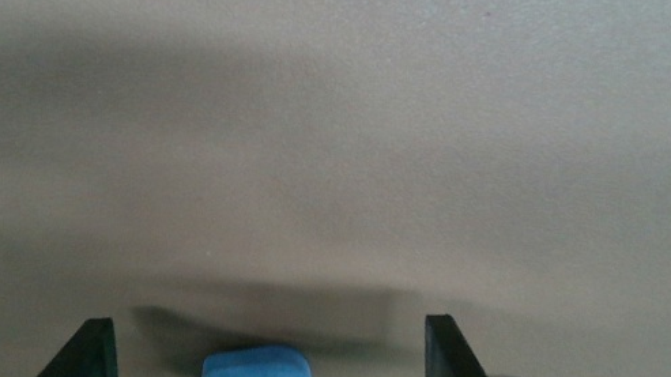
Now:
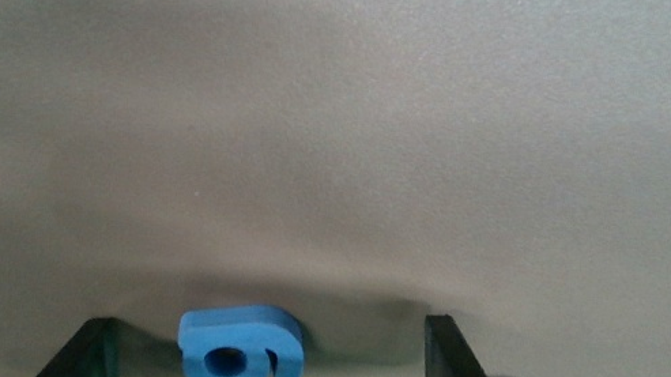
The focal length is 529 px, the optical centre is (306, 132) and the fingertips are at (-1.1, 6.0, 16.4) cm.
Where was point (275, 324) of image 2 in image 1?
[286, 363]
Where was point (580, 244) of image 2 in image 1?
[579, 246]
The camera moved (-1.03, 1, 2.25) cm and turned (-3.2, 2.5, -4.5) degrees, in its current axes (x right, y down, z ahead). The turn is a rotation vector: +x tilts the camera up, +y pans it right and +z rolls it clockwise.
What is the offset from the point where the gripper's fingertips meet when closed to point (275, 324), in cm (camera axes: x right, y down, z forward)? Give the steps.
In image 1: (286, 363)
Lens distortion: small
With the camera's turn undone = (286, 363) rotated by (3.2, -2.5, 4.5) degrees = (247, 326)
Disparity in x = 247 - 275 = -28 px
Pixels from centre = 247 - 306 = -59 px
Depth = (focal length * move right - pixels from centre * move ahead) / disparity = (529 * (-1.03) - (-59) * 2.25) / (-28) = (-544.87 - (-132.75)) / (-28) = -412.12 / (-28) = 14.7 cm
Right of the camera = (x - centre x) * depth / focal length = (275 - 306) * 14.7 / 529 = -0.9 cm
Down from the camera = (y - centre y) * depth / focal length = (324 - 132) * 14.7 / 529 = 5.3 cm
Offset = (right, down, depth) - fingertips = (-0.9, 5.3, 14.7) - (-1.1, 6.0, 16.4) = (0.2, -0.7, -1.7) cm
Between the fingers? yes
